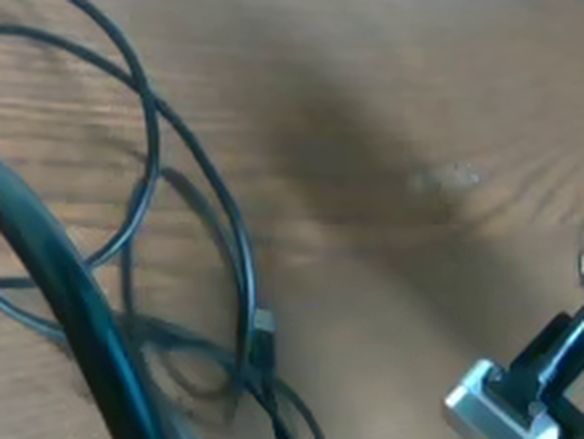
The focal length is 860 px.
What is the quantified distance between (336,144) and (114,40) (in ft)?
0.53

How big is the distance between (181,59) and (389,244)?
0.18 m

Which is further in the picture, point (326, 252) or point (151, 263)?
point (326, 252)

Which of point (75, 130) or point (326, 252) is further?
point (326, 252)

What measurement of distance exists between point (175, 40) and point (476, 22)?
1.053ft

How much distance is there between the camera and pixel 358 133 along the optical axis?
1.821ft

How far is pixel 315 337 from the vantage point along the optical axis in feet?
1.57

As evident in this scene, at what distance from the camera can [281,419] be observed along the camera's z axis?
1.445 ft

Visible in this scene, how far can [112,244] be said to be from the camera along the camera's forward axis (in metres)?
0.40

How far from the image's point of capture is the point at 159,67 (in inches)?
17.87

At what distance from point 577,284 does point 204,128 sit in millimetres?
377

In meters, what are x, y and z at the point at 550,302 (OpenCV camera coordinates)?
(0.196, 0.064, 0.662)

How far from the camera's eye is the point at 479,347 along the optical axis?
584 millimetres

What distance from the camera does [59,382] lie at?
14.20 inches

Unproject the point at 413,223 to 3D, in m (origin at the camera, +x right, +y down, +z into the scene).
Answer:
(0.078, 0.003, 0.569)

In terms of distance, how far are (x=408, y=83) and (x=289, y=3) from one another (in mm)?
114

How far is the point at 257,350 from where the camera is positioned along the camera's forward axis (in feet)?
1.46

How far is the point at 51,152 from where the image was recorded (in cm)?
39.1

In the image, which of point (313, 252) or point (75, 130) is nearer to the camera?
point (75, 130)

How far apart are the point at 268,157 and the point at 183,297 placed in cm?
10.9

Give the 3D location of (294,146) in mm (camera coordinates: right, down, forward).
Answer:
(1, -42, 511)
